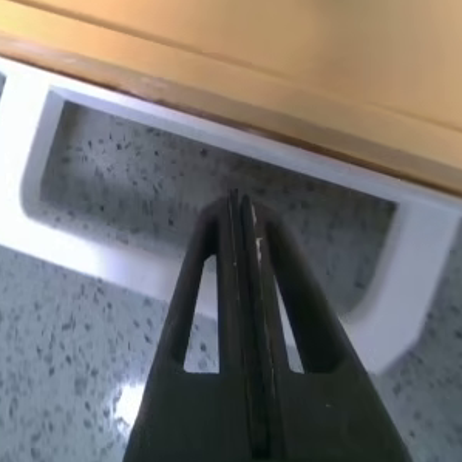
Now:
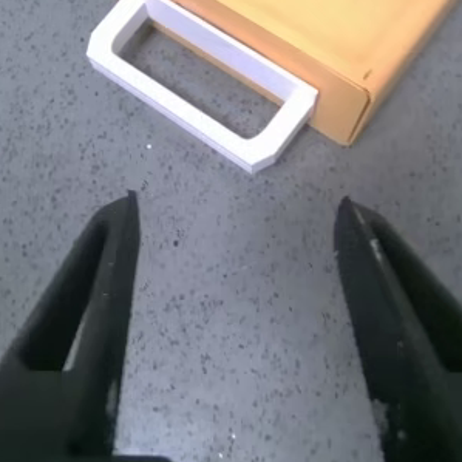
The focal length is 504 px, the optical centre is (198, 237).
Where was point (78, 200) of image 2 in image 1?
[73, 444]
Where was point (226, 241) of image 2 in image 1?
hidden
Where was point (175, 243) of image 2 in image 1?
out of view
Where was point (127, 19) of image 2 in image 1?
[30, 137]
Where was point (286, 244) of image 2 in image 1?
[444, 424]
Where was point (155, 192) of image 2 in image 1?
hidden
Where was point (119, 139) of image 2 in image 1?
[100, 322]
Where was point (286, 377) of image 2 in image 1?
out of view
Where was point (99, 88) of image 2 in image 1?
hidden
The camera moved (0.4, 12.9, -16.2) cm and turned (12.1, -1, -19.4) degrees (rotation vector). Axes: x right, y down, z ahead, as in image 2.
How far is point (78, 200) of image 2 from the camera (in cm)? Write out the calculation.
Match in image 1: (73, 444)
Lens distortion: small
Without the rotation = (73, 444) rotated by (-12.1, 1, 19.4) degrees = (-18, 518)
Shift in y = 518 − 200 = 318 px
Pixels from centre = 518 − 237 = 281 px
Depth = (focal length × move down − pixels from centre × move ahead) / shift = (504 × 12.9 − 281 × (-16.2)) / 318 = (6501.6 − (-4552.2)) / 318 = 11053.8 / 318 = 34.8 cm
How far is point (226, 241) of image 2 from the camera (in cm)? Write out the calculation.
Match in image 1: hidden, so can't triangulate
Estimated depth ≈ 32.9 cm
